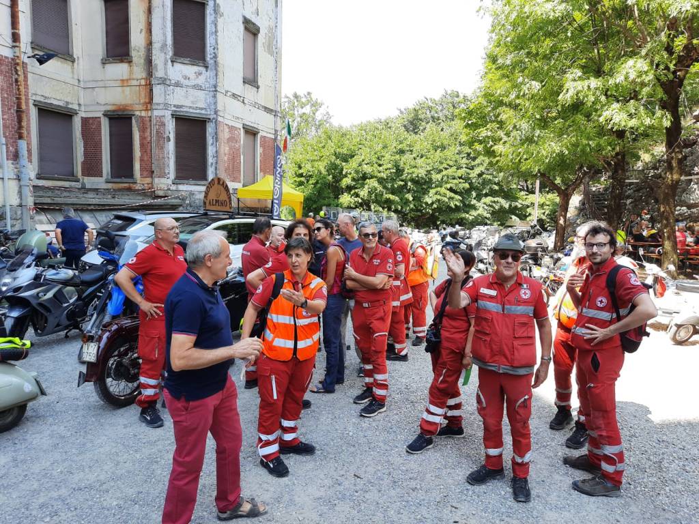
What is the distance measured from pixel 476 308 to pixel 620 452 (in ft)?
4.62

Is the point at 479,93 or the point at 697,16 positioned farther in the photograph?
the point at 479,93

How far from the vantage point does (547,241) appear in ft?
66.9

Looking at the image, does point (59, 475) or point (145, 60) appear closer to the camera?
point (59, 475)

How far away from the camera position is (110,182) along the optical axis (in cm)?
1561

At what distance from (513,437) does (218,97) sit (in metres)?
15.2

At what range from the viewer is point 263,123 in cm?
1820

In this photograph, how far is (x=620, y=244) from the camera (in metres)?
4.54

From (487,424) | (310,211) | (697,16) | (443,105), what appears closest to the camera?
(487,424)

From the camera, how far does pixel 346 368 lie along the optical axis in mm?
5867

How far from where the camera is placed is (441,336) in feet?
12.3

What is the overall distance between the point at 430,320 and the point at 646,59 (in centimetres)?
707

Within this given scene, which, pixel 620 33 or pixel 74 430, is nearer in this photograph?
pixel 74 430

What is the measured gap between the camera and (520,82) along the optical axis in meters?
11.7

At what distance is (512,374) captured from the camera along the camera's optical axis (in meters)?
3.17

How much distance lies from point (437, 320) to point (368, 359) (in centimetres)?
121

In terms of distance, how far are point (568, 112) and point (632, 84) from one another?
10.2 feet

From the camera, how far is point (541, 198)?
31750 mm

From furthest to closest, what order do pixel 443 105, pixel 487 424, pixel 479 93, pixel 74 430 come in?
1. pixel 443 105
2. pixel 479 93
3. pixel 74 430
4. pixel 487 424

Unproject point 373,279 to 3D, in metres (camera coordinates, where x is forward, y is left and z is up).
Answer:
(4.49, -0.24, -0.17)

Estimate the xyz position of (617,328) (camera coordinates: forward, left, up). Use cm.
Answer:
(316, -186, -46)

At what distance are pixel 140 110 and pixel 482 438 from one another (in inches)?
602

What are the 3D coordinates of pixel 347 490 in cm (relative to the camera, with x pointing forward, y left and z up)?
(326, 1, -164)
